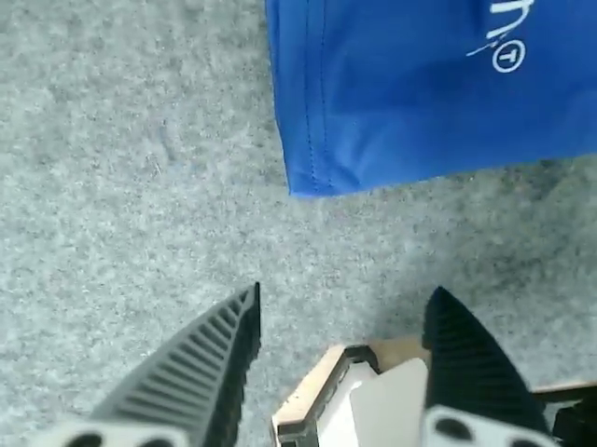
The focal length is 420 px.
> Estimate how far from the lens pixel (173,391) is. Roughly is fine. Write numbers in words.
three inches
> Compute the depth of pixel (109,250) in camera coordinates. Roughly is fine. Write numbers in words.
eight inches
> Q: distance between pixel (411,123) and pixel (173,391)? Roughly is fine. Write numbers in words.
five inches
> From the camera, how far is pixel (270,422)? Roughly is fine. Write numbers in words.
ten inches
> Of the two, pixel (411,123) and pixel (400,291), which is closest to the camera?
pixel (411,123)
